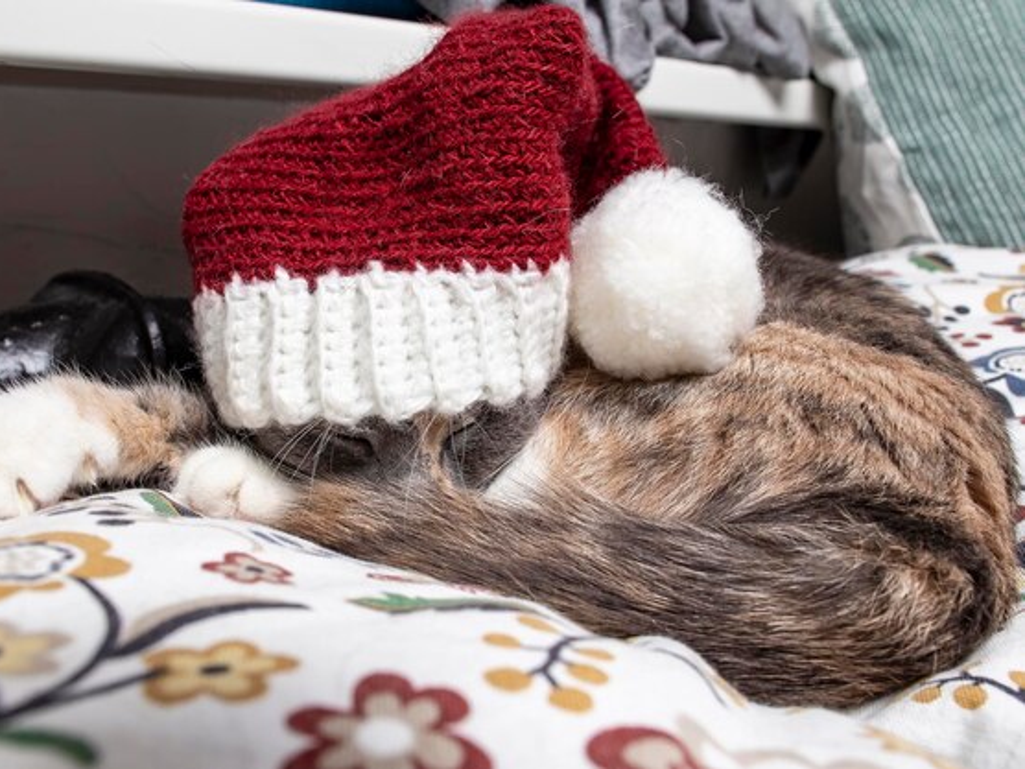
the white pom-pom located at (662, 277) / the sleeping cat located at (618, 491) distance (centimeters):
6.9
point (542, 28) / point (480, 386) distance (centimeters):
10.9
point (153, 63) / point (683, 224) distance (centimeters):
20.8
